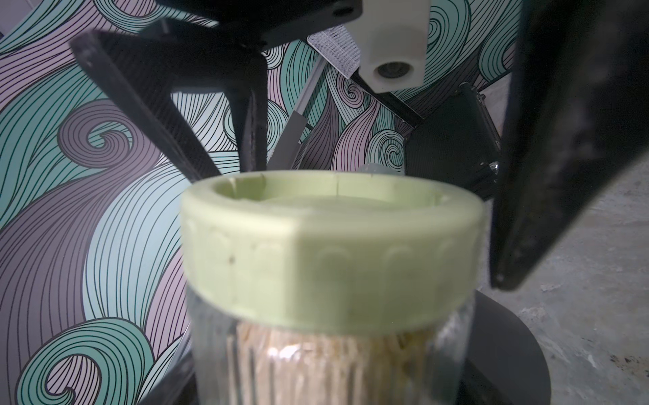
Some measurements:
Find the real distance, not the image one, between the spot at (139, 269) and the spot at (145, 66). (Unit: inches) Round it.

21 inches

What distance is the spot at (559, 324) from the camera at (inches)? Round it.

11 inches

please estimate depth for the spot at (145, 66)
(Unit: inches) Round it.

3 inches

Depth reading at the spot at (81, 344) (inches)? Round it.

16 inches

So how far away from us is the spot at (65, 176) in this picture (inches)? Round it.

18 inches

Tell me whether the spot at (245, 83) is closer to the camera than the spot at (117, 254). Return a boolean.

true

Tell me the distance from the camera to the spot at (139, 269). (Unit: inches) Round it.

18 inches

